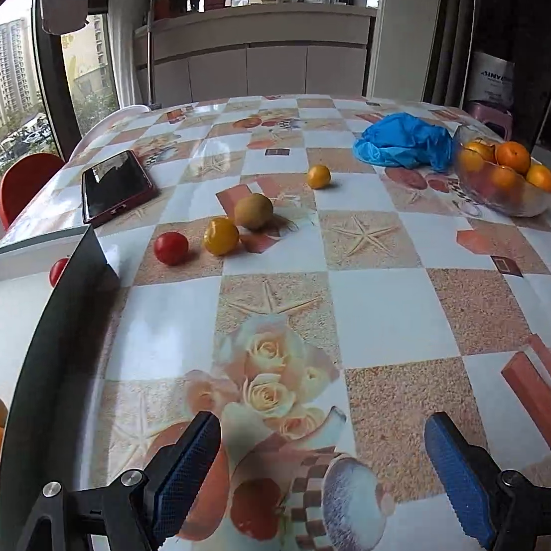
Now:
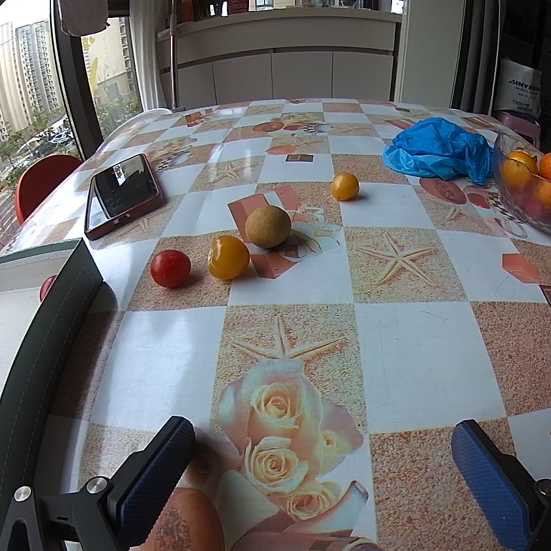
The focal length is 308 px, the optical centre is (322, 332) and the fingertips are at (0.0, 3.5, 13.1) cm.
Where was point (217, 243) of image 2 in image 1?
[212, 224]
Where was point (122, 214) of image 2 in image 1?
[118, 205]
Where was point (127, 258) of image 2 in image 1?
[127, 243]
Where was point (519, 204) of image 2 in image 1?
[475, 187]
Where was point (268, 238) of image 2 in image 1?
[253, 221]
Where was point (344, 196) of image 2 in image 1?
[318, 184]
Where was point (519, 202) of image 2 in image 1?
[475, 186]
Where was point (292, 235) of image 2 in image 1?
[274, 218]
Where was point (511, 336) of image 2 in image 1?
[462, 295]
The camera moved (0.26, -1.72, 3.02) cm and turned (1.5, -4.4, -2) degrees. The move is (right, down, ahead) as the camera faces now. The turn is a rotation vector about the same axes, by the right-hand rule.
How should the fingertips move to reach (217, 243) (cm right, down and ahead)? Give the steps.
Same point in image 1: (212, 224)
Lens distortion: too large to triangulate
Depth ≈ 14.5 cm
Right of the camera ≈ -5.3 cm
Down from the camera ≈ -4.5 cm
Offset = (right, down, depth) − fingertips = (-5.3, -4.5, 14.5) − (0.0, 3.5, 13.1) = (-5.3, -8.0, 1.4) cm
Would the fingertips close on that exact spot? no
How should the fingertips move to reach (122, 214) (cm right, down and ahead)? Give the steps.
Same point in image 1: (118, 205)
Lens distortion: too large to triangulate
Depth ≈ 19.6 cm
Right of the camera ≈ -16.1 cm
Down from the camera ≈ -9.5 cm
Offset = (right, down, depth) − fingertips = (-16.1, -9.5, 19.6) − (0.0, 3.5, 13.1) = (-16.1, -13.0, 6.5) cm
Would the fingertips close on that exact spot? no
